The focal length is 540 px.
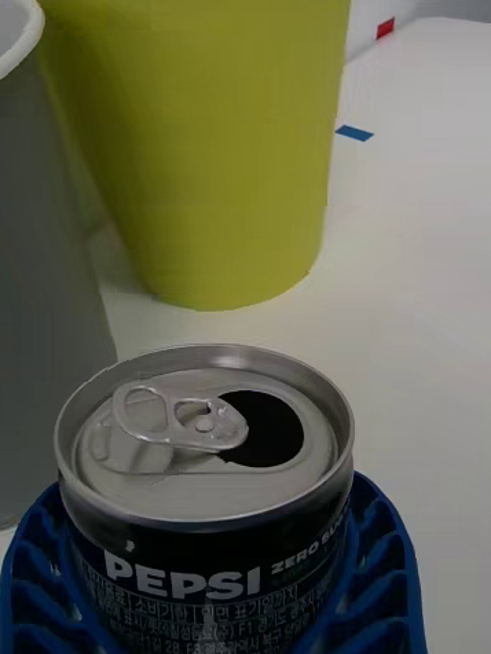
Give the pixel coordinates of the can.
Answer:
(208, 473)

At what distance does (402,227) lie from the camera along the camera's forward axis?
44.7 centimetres

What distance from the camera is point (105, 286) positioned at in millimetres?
431

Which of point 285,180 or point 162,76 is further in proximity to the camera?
point 285,180

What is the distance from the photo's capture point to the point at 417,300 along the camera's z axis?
0.391 m

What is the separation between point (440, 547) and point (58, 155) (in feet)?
0.849

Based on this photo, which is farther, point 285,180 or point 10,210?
point 285,180

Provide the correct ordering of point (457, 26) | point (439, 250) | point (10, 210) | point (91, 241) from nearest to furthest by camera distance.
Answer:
point (10, 210), point (439, 250), point (91, 241), point (457, 26)

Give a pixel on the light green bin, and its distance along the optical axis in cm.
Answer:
[211, 117], 27.8 cm

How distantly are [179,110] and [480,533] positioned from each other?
263 mm

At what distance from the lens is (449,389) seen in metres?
0.339

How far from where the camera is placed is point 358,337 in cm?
37.3

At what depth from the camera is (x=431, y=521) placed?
0.286 metres

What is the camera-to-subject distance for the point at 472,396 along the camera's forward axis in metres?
0.335

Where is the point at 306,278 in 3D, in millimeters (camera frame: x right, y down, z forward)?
(46, -38, 417)

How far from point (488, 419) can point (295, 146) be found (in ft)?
0.643

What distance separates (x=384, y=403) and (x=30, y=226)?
0.756ft

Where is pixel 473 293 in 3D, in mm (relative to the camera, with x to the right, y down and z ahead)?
(162, -24, 392)

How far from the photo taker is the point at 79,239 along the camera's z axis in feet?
0.832
